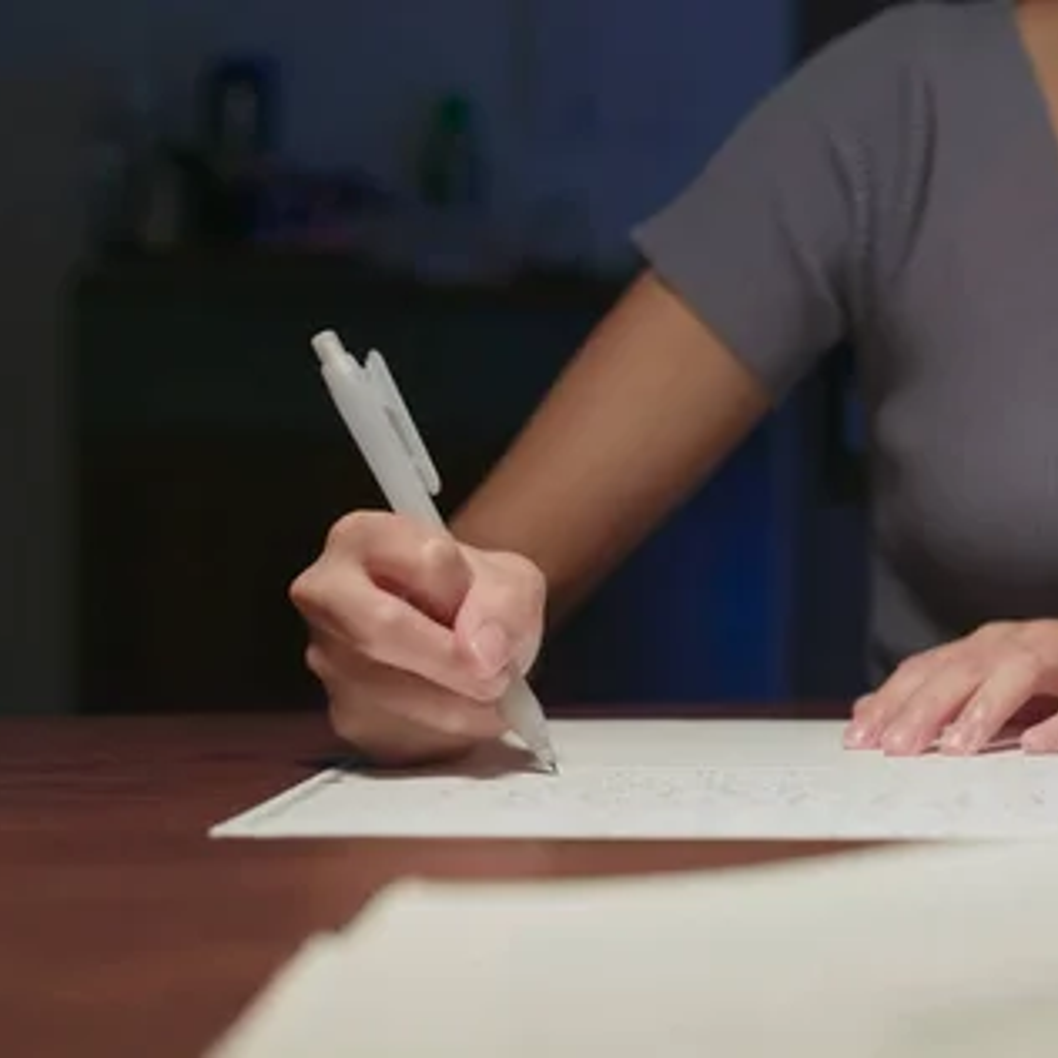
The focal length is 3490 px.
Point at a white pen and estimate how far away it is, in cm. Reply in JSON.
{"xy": [410, 487], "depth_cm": 93.8}
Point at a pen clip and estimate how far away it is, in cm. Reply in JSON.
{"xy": [403, 423], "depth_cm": 93.9}
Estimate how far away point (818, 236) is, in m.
1.248
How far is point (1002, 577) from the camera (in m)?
1.220
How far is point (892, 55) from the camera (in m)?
1.279
